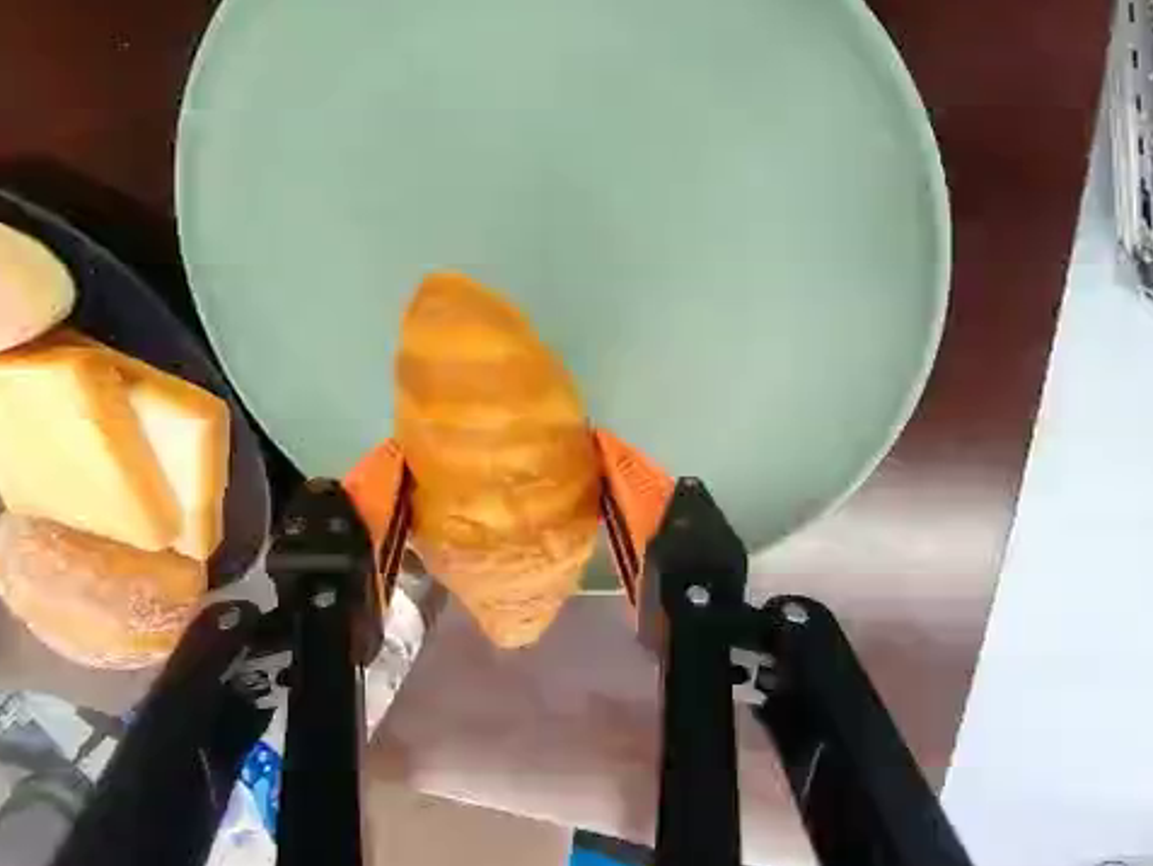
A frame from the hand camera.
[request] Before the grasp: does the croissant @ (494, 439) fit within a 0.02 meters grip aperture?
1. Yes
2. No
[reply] 2
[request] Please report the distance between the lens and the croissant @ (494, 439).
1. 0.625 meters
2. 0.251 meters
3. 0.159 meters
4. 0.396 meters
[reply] 3
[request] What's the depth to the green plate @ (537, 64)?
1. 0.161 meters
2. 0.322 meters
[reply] 1
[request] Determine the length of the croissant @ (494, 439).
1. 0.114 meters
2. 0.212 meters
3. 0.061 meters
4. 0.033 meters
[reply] 1
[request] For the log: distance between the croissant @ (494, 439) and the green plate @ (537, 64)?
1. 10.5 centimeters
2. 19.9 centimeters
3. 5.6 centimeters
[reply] 1
